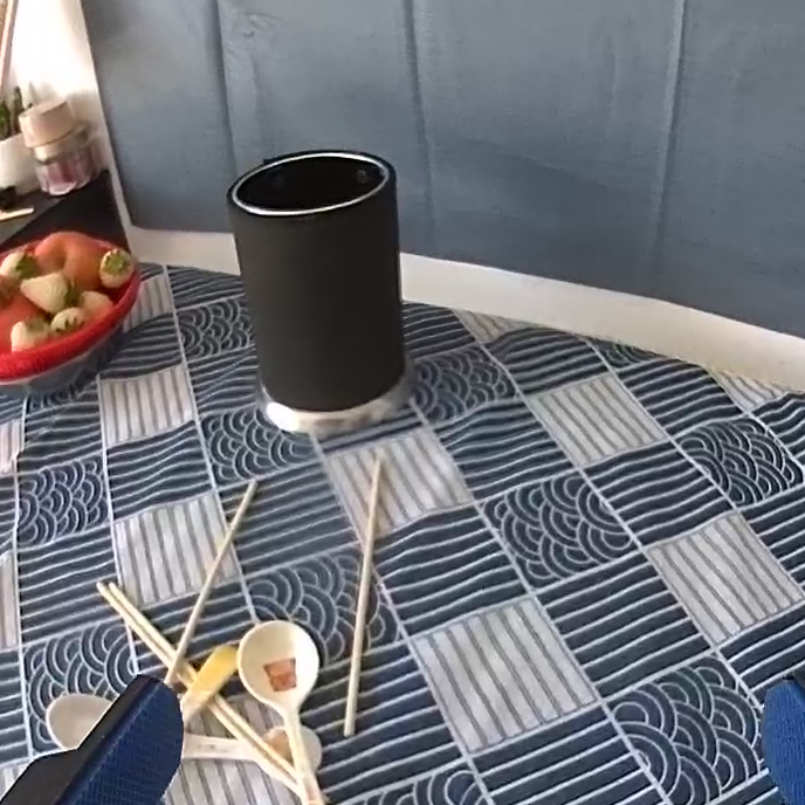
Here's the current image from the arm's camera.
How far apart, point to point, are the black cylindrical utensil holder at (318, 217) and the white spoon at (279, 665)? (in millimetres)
244 millimetres
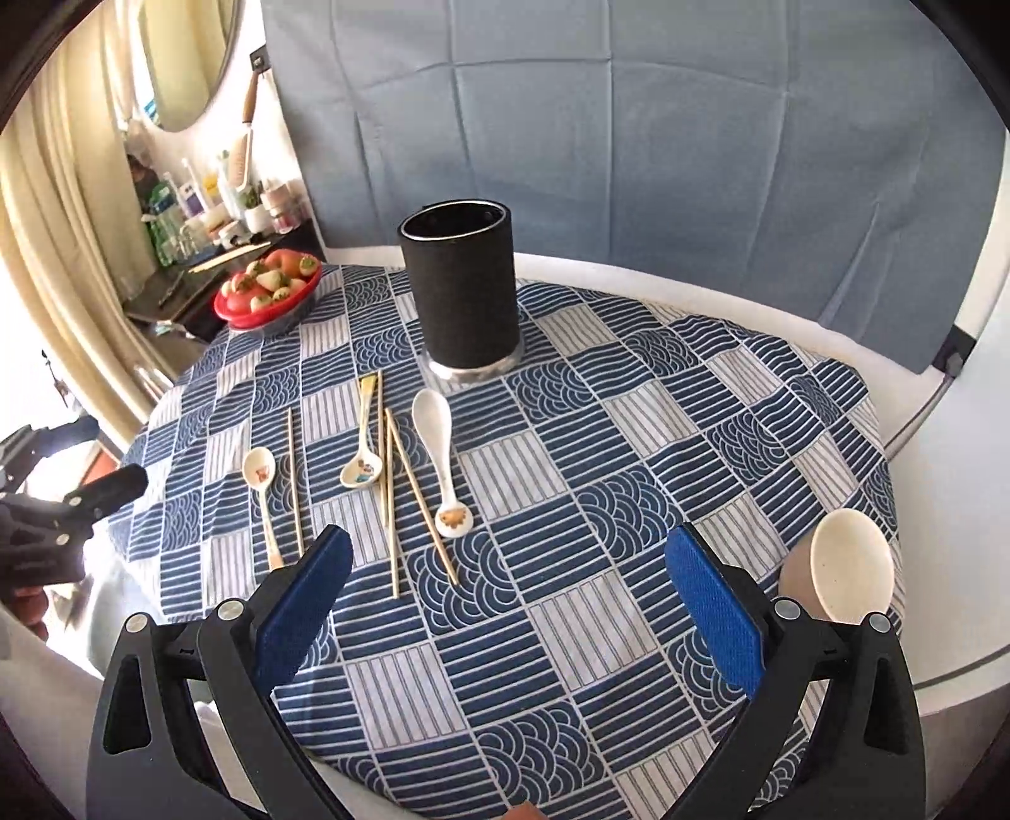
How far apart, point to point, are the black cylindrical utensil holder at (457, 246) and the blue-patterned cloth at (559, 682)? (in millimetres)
338 millimetres
